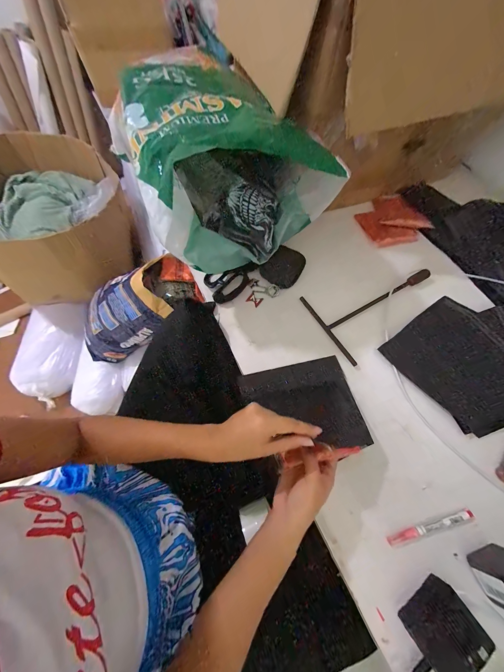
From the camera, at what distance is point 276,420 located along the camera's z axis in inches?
11.64

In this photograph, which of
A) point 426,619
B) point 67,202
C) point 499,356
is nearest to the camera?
point 426,619

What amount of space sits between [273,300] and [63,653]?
505mm

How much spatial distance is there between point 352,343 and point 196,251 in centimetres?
35.2

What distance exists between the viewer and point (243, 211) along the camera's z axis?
490 millimetres

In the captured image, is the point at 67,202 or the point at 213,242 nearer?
the point at 213,242

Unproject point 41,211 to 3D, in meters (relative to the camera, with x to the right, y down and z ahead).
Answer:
(-0.900, -0.531, 1.037)

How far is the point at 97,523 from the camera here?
0.297m

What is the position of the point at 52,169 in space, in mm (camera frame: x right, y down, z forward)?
(-980, -817, 1192)

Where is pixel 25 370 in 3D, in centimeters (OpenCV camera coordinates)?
(-110.6, 17.0, 118.1)

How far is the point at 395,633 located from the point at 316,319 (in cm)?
47.3

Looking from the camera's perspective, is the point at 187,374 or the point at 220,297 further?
the point at 220,297

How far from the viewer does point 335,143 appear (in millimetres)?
462

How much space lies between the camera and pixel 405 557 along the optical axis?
1.149 ft

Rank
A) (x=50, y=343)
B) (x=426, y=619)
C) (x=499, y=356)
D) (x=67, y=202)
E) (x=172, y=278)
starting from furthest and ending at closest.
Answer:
(x=50, y=343)
(x=67, y=202)
(x=172, y=278)
(x=499, y=356)
(x=426, y=619)

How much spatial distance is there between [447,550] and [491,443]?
7.49 inches

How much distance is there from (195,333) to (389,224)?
0.564 metres

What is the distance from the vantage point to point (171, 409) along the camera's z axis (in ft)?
1.436

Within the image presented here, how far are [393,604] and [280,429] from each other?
11.92 inches

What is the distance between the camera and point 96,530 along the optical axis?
0.291m

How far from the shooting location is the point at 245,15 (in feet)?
1.907

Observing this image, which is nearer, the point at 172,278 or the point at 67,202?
the point at 172,278

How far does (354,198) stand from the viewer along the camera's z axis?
648 millimetres
